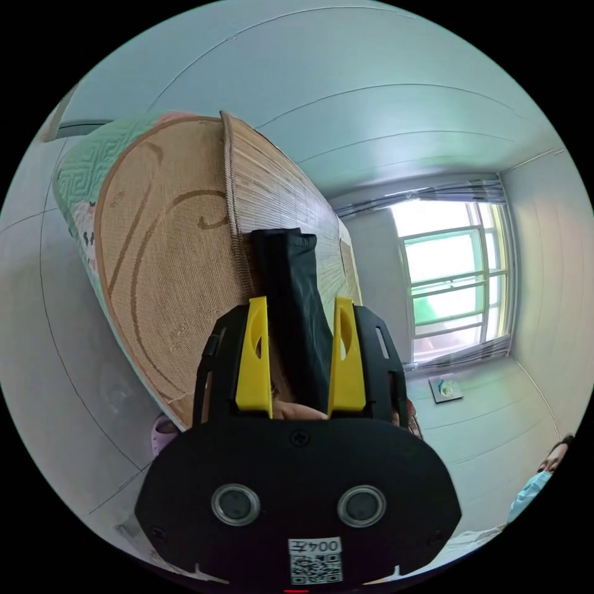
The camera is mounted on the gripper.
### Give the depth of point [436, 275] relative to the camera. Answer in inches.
About 95.7 in.

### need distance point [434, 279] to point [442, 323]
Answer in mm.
I get 839 mm.

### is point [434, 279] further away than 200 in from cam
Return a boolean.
False

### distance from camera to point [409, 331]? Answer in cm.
Close to 279.5 cm.

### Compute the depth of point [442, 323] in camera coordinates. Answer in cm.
About 257.0 cm.

